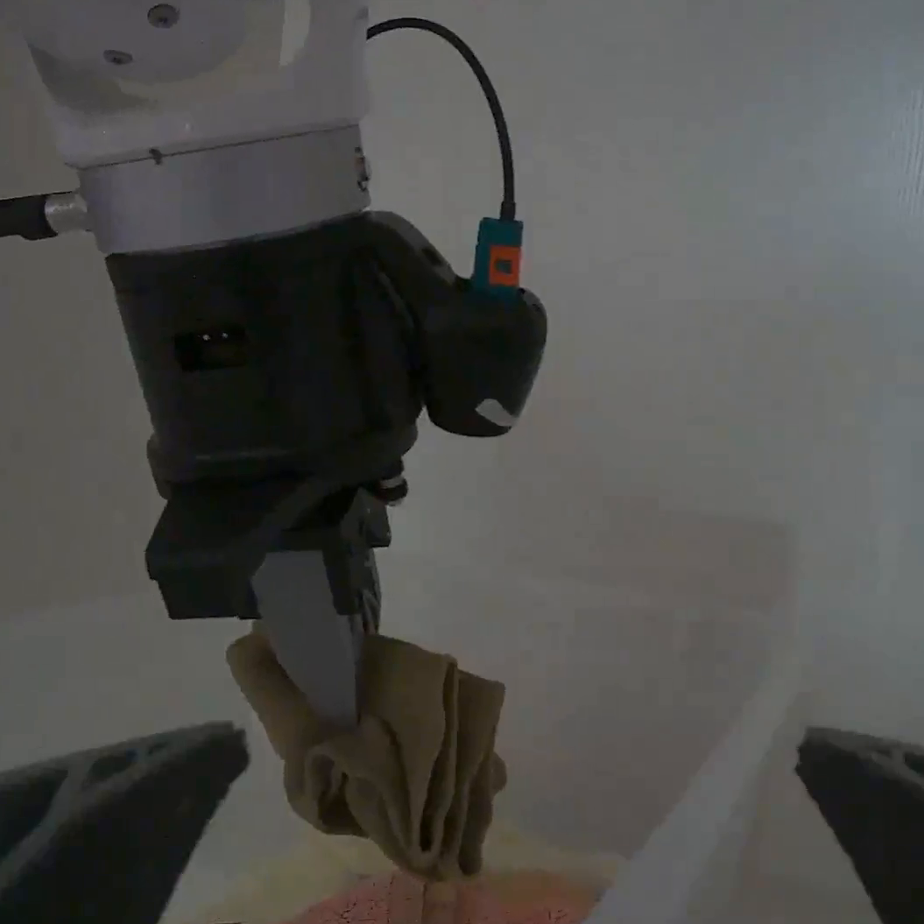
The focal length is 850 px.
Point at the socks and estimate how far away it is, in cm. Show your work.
Pixel: (407, 766)
Edges: (254, 712), (505, 785)
Apparent size = √((505 − 254)² + (785 − 712)²) = 261 px
Physical size ≈ 9.0 cm
Depth = focal length × physical size / apparent size = 850 × 9.0 / 261 = 29.3 cm
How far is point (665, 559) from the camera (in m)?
0.63
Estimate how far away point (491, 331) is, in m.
0.23
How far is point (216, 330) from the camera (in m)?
0.21
